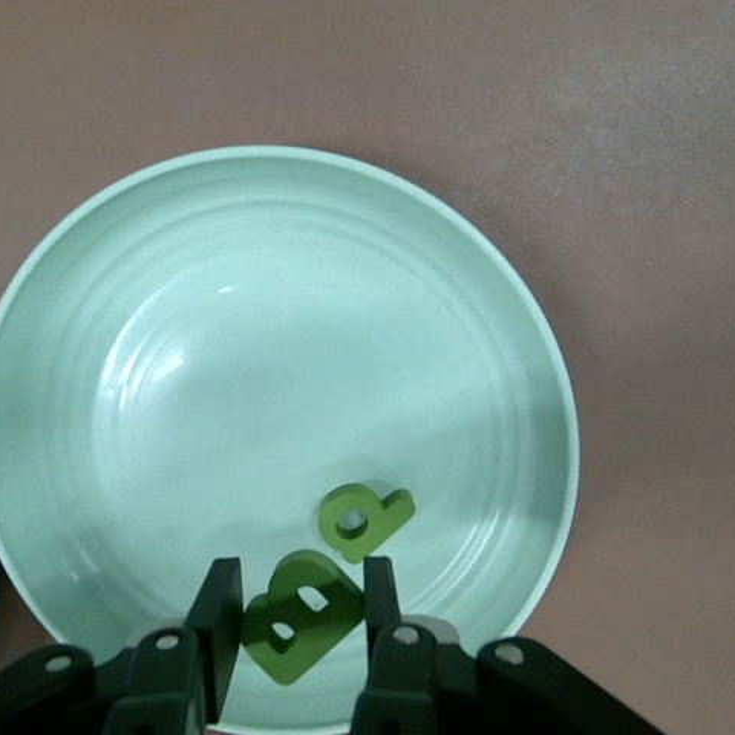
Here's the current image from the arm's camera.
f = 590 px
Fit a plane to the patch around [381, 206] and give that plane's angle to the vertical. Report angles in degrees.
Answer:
About 34 degrees
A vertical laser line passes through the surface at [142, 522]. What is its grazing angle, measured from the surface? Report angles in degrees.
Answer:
About 83 degrees
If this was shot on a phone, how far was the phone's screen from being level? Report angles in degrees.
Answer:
About 10 degrees
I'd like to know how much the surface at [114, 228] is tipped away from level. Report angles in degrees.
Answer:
About 56 degrees
